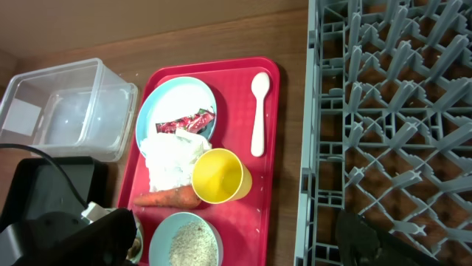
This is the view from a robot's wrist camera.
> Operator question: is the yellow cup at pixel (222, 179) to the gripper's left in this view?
yep
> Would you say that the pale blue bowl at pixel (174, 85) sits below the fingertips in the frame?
nope
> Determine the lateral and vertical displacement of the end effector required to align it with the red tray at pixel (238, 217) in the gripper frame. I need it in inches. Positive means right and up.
0.3, -8.3
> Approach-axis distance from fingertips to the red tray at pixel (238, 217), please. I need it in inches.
8.6
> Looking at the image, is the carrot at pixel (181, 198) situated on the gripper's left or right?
left
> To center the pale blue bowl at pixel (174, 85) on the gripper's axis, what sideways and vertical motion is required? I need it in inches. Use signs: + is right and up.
-5.0, -1.9
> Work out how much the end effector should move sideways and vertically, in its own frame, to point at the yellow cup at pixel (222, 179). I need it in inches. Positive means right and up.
-0.8, -6.5
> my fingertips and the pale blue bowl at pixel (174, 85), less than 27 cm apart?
nope
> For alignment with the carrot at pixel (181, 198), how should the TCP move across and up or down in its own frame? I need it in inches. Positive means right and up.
-3.4, -7.4
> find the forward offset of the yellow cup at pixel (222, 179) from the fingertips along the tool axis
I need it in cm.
25.5
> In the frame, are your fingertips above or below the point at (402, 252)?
above
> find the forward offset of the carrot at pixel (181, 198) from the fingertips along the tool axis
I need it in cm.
23.7
